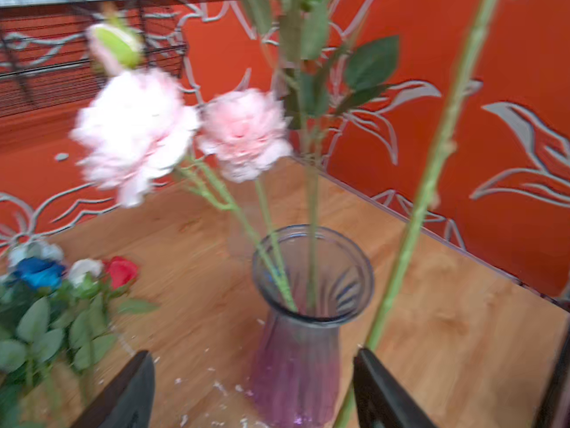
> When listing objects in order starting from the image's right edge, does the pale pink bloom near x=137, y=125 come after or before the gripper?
After.
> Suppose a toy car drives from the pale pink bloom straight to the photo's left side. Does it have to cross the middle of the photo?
No.
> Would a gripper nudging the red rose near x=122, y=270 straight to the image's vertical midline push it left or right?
Right.
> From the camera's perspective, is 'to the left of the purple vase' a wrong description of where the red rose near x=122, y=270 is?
No.
